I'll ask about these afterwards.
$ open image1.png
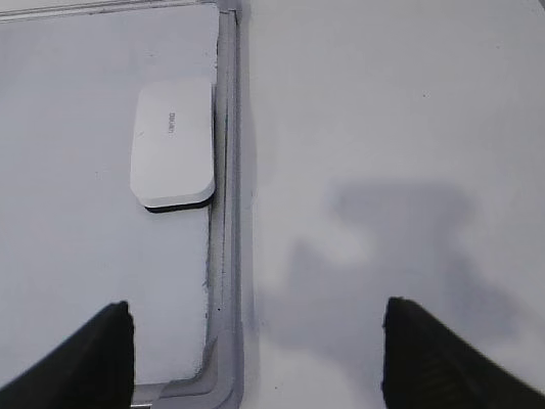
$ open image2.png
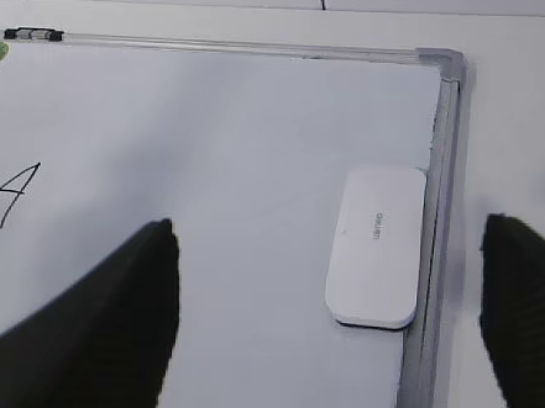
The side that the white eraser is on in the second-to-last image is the left.
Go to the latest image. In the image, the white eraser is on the right.
